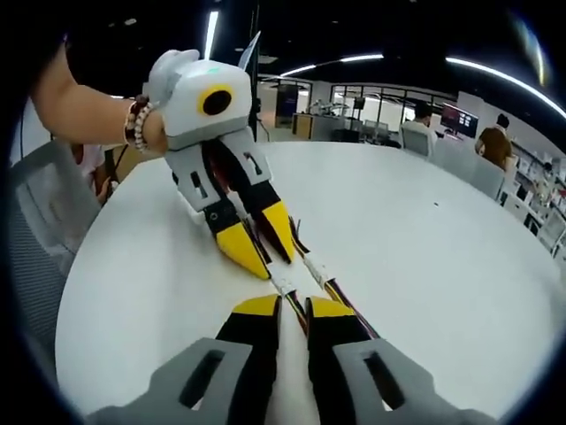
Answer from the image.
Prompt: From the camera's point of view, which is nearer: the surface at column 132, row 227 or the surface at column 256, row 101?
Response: The surface at column 132, row 227 is closest.

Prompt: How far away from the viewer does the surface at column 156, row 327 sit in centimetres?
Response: 8.8 cm.

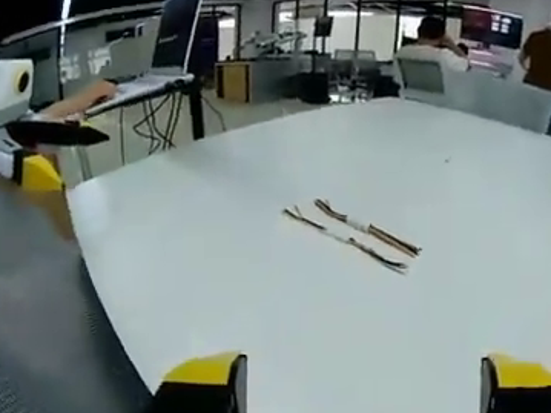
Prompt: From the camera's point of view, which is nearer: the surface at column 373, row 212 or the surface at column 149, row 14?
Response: The surface at column 373, row 212 is closest.

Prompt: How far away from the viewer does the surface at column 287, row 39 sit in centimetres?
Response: 518.5 cm.

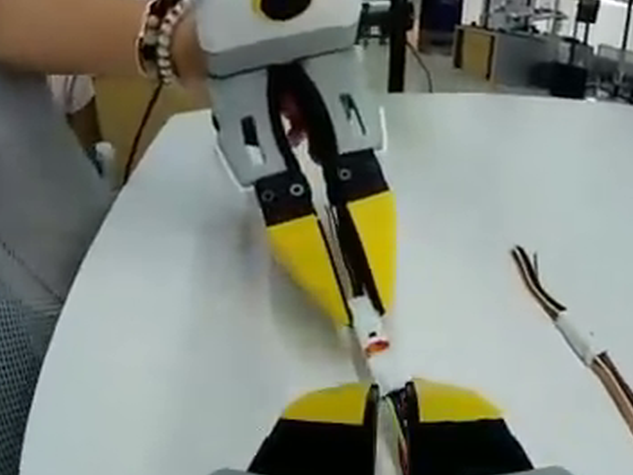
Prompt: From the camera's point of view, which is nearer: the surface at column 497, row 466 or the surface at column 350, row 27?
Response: The surface at column 497, row 466 is closest.

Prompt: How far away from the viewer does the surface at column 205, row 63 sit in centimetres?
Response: 16.3 cm.

